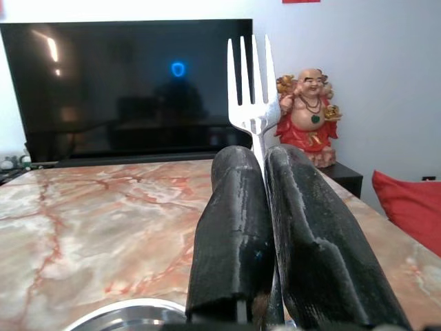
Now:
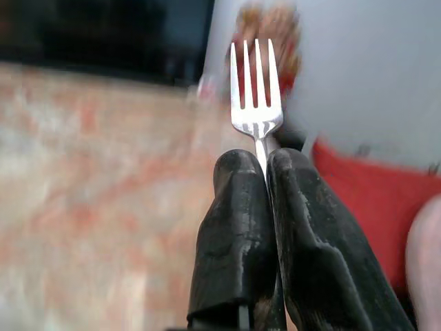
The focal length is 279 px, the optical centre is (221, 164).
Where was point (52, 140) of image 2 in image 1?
[169, 206]
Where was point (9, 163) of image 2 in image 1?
[150, 224]
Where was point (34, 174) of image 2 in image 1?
[169, 229]
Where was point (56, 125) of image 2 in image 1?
[166, 196]
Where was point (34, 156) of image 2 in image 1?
[163, 218]
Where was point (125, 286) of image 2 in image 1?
hidden
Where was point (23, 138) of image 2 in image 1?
[150, 208]
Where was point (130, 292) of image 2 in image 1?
hidden
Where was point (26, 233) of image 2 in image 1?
[183, 264]
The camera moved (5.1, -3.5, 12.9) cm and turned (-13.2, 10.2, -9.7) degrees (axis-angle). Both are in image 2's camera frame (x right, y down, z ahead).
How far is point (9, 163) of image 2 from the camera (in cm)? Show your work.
In image 1: (150, 224)
Lens distortion: small
With the camera's turn undone = (150, 224) rotated by (13.2, -10.2, 9.7) degrees = (92, 143)
Disparity in x = 92 - 9 = 83 px
Pixels from centre = 92 - 221 = -129 px
Depth = (focal length * move right - pixels from centre * move ahead) / disparity = (279 * 5.1 - (-129) * 12.9) / 83 = (1422.9 - (-1664.1)) / 83 = 3087 / 83 = 37.2 cm
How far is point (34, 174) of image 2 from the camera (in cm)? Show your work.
In image 1: (169, 229)
Lens distortion: small
With the camera's turn undone = (169, 229) rotated by (13.2, -10.2, 9.7) degrees = (112, 151)
Disparity in x = 112 - 34 = 78 px
Pixels from centre = 112 - 221 = -109 px
Depth = (focal length * move right - pixels from centre * move ahead) / disparity = (279 * 5.1 - (-109) * 12.9) / 78 = (1422.9 - (-1406.1)) / 78 = 2829 / 78 = 36.3 cm
